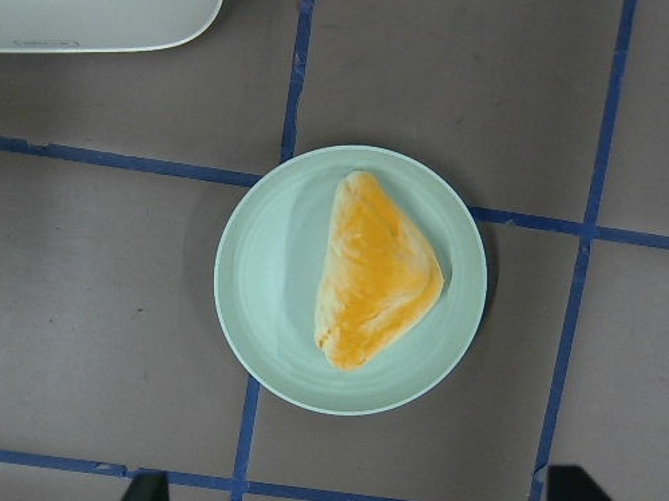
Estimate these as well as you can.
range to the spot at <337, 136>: 0.468 m
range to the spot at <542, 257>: 0.489 m
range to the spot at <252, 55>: 0.457 m
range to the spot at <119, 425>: 0.475 m
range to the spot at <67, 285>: 0.462 m
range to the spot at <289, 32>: 0.458 m
